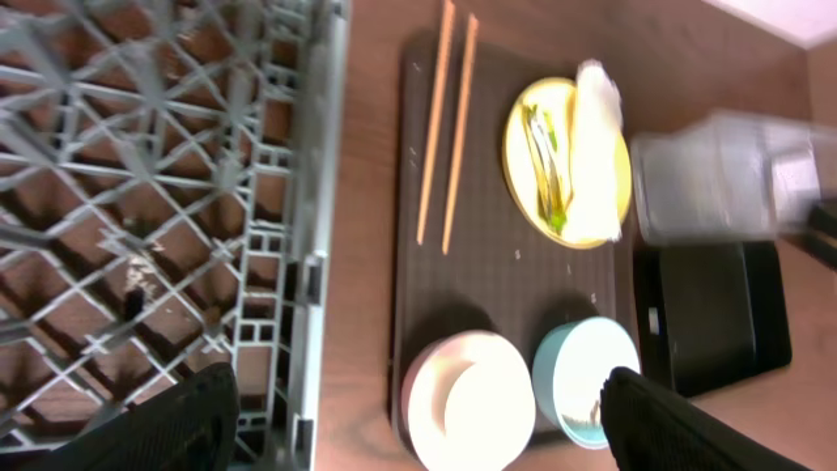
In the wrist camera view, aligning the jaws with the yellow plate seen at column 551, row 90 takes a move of 0.143 m to the right and 0.010 m up.
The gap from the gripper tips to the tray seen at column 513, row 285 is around 0.356 m.
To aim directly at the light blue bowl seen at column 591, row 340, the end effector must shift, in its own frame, down.
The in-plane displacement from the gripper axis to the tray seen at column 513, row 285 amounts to 0.094 m to the right and 0.166 m down.
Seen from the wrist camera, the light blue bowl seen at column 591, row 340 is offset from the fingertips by 0.181 m to the right.
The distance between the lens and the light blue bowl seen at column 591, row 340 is 0.451 m.
